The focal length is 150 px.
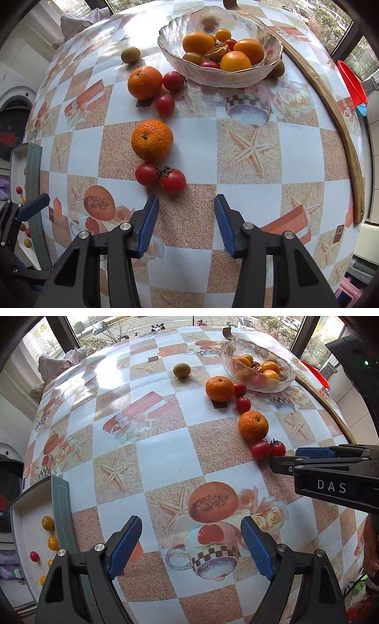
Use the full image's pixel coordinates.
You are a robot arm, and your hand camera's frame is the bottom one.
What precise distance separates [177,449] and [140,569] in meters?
0.14

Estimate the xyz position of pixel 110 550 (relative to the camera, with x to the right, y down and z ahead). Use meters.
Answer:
(-0.045, 0.041, 0.066)

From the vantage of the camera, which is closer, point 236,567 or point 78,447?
point 236,567

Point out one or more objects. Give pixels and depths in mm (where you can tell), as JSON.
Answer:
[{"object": "white tray", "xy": [23, 538]}, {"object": "tomatoes", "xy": [267, 449], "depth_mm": 142}]

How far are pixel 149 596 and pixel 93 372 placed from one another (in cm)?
43.3

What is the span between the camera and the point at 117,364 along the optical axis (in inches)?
8.55

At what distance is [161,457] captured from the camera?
0.16 m

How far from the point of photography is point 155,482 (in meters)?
0.15

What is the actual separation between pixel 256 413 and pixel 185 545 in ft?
0.53

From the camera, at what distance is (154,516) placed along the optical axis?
145mm

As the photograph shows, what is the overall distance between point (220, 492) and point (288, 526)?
0.313ft

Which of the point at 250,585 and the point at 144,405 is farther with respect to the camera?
the point at 144,405

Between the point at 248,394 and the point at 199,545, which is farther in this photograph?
the point at 248,394

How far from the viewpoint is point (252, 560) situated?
0.429ft

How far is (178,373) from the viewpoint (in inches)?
7.11

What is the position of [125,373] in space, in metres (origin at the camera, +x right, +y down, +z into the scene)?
(-0.122, -0.194, 0.203)

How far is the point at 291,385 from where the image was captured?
196 mm

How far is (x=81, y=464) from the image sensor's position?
0.528 feet
